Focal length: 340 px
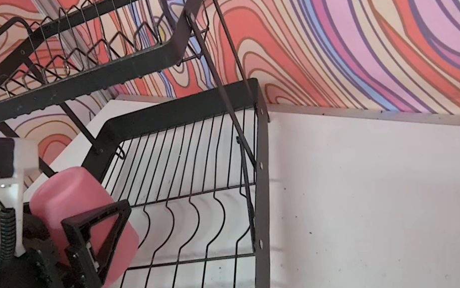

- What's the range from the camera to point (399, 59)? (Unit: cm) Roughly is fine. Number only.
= 43
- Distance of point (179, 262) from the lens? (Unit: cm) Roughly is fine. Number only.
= 39
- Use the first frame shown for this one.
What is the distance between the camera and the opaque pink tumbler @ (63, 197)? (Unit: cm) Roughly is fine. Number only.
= 31
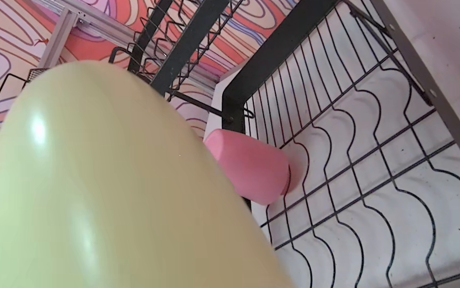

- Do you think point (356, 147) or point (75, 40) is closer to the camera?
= point (356, 147)
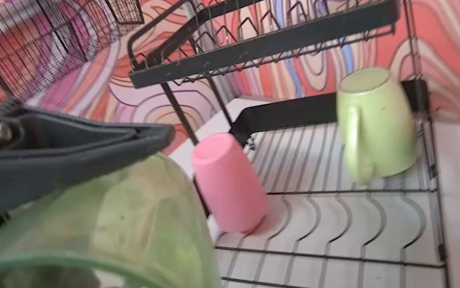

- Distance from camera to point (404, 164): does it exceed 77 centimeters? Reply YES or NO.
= NO.
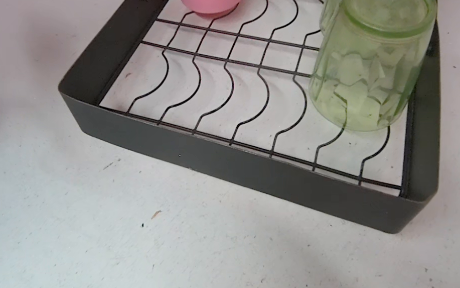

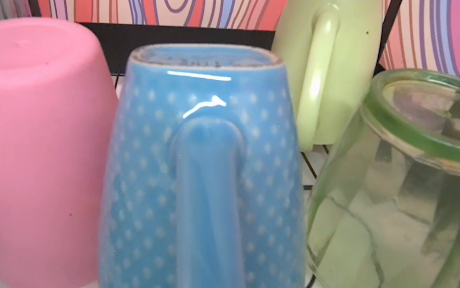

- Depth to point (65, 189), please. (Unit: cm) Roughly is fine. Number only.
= 13
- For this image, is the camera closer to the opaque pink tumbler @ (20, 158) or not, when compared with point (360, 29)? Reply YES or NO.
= YES.
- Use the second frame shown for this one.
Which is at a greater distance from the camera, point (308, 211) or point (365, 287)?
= point (308, 211)
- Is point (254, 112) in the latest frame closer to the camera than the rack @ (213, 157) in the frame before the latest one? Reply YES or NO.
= YES.
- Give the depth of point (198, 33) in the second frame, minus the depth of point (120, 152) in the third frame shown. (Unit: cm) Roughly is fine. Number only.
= 17
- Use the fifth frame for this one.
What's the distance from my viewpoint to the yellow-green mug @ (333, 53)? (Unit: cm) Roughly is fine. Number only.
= 23
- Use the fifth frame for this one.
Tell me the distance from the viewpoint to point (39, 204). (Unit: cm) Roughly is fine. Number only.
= 13
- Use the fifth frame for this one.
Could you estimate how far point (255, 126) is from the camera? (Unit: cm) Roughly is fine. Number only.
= 9
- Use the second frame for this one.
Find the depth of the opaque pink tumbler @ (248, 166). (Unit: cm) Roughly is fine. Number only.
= 43
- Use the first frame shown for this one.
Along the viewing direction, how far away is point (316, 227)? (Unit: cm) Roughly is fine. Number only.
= 39
